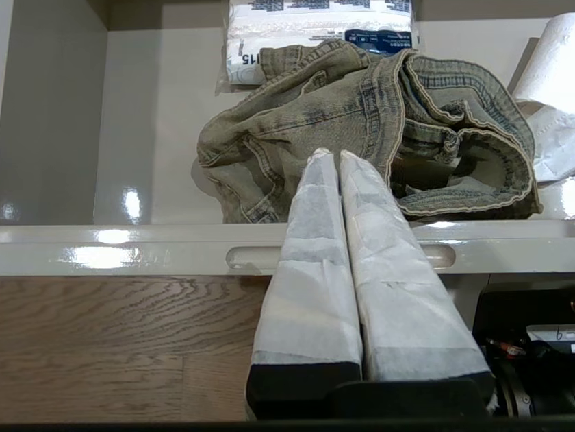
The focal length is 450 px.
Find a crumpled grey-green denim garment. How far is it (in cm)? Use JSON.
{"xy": [364, 131], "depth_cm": 29.9}
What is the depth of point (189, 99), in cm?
46.2
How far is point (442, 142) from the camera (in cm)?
30.1
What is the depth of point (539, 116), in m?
0.409
